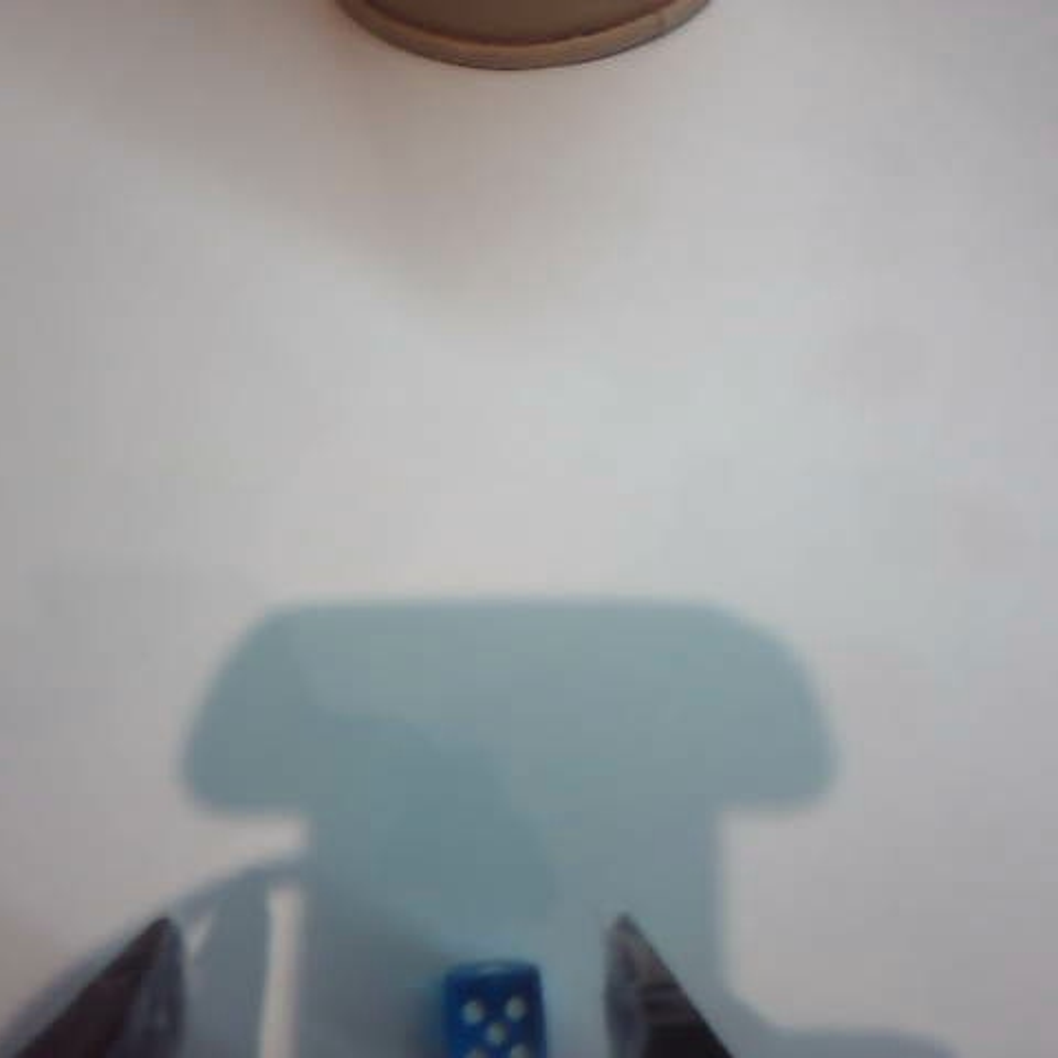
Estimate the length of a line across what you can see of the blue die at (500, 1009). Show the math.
Real span ≈ 1.1 cm
Edge pixels: (444, 1009), (543, 1009)
Span in pixels = 543 - 444 = 99 px
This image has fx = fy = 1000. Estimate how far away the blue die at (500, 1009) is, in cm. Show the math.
Depth = focal length × real span / span in pixels = 1000 × 1.1 / 99 = 11.1 cm
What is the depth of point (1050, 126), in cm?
15.7
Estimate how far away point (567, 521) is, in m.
0.141
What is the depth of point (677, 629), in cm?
13.7
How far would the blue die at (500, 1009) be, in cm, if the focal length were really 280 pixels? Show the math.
Depth = focal length × real span / span in pixels = 280 × 1.1 / 99 = 3.1 cm
